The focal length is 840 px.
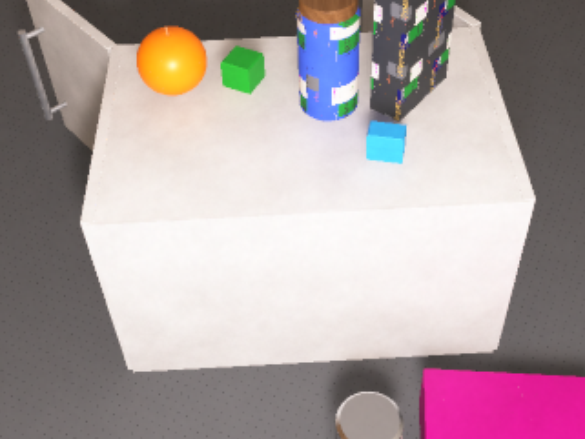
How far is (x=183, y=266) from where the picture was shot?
0.865 meters

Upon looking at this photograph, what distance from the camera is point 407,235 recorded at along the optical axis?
0.843 m

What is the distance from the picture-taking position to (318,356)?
1001mm

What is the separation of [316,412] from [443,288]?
0.676 feet

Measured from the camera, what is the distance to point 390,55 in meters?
0.837

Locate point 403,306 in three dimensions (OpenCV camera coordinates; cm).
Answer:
(12.3, 9.6, 93.4)

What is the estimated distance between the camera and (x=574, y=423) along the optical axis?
0.871 meters

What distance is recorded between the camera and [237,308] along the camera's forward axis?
0.923 metres

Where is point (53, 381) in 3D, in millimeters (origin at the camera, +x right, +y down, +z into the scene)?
(-282, 191, 1006)

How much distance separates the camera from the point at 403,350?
1.000 m

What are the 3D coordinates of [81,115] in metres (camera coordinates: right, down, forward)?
(-0.305, -0.150, 1.212)

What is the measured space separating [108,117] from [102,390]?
1.056ft

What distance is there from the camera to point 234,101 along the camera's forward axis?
3.036 ft

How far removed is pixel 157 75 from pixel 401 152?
0.272 metres

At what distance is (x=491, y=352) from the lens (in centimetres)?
101.0
